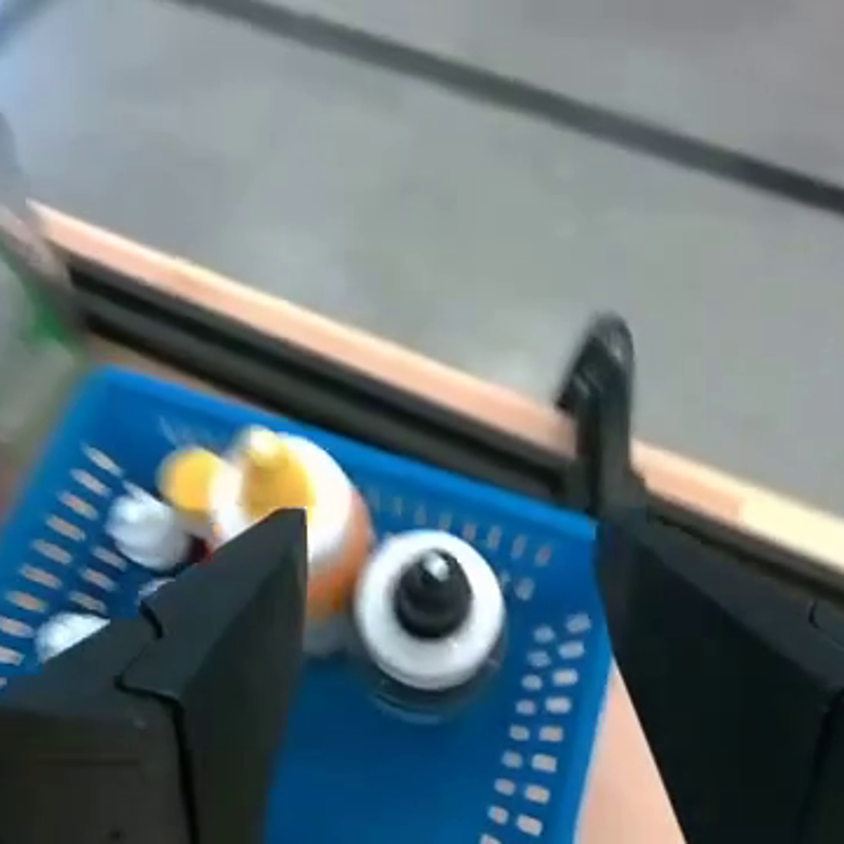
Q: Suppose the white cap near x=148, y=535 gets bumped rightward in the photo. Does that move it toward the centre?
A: yes
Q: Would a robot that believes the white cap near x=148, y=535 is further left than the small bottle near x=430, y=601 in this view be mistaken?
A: no
